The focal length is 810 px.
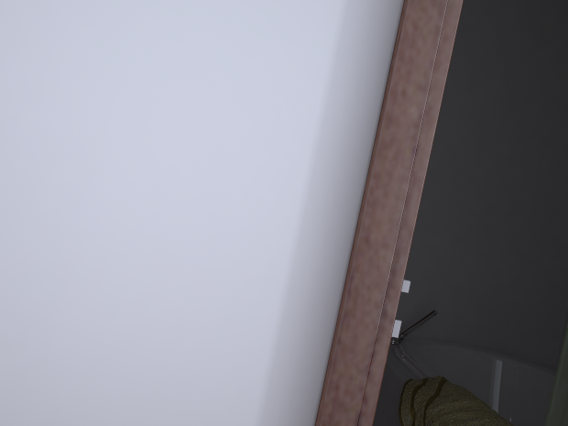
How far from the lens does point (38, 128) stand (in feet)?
3.77

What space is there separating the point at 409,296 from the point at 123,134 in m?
3.07

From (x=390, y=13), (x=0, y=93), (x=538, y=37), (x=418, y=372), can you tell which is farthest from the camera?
(x=538, y=37)

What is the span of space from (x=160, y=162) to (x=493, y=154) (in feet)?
10.3

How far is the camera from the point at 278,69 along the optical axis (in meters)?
1.20

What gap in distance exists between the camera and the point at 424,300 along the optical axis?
4.09 m

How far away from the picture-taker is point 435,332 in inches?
162

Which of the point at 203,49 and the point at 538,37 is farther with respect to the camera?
the point at 538,37

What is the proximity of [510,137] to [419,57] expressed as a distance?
3.04m

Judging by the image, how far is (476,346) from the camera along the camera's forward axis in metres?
4.17

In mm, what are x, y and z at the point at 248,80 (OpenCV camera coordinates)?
(-52, -196, 1193)

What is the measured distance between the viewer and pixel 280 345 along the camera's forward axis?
125 centimetres

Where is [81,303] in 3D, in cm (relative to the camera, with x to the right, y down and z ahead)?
(-30, 13, 119)

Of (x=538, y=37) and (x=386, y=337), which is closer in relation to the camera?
(x=386, y=337)

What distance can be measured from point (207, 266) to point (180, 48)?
325 mm

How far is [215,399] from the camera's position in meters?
1.24

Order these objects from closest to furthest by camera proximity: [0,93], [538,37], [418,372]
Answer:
[0,93], [418,372], [538,37]

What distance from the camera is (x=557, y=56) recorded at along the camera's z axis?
406cm

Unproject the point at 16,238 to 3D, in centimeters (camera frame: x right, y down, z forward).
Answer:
(-39, 4, 116)

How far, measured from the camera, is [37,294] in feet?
3.86

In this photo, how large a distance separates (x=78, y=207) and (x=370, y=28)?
1.66ft

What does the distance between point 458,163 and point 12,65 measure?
316 centimetres

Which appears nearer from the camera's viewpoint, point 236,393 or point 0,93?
point 0,93
